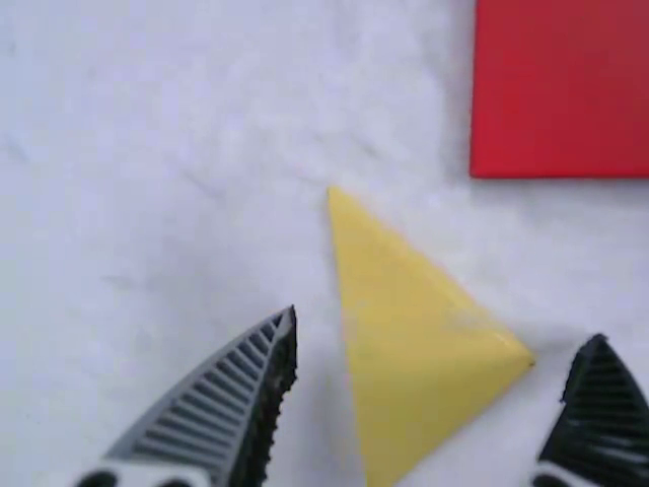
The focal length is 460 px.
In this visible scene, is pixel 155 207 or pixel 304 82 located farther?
pixel 155 207

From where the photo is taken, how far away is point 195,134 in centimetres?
13.8

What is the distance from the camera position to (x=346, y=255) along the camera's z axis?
0.433 feet

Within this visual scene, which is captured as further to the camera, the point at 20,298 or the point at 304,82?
the point at 20,298

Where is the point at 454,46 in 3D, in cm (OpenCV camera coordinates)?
(3.1, -4.7, 11.0)

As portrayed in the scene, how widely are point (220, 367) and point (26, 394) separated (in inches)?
5.81

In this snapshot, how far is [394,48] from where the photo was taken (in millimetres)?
115

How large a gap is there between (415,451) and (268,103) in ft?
0.360

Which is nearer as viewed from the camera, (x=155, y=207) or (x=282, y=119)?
(x=282, y=119)

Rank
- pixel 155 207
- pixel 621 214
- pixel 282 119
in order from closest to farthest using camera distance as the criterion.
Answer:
pixel 621 214 → pixel 282 119 → pixel 155 207

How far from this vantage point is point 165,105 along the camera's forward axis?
13.9 centimetres

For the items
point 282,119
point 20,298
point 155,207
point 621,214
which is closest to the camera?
point 621,214

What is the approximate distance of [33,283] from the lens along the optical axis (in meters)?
0.178

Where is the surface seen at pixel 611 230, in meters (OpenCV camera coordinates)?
(0.068, -0.003, 0.109)

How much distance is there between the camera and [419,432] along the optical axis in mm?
134

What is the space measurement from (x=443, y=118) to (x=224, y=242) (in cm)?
7.5

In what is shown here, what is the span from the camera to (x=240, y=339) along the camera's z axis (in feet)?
0.352

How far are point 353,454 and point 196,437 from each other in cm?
7.9

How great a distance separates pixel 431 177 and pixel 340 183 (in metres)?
0.025

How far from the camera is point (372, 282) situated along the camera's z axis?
0.431ft

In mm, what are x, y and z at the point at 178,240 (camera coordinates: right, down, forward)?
(-47, -1, 150)

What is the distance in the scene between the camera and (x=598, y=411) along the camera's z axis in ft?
0.286

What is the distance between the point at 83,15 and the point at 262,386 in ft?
0.410
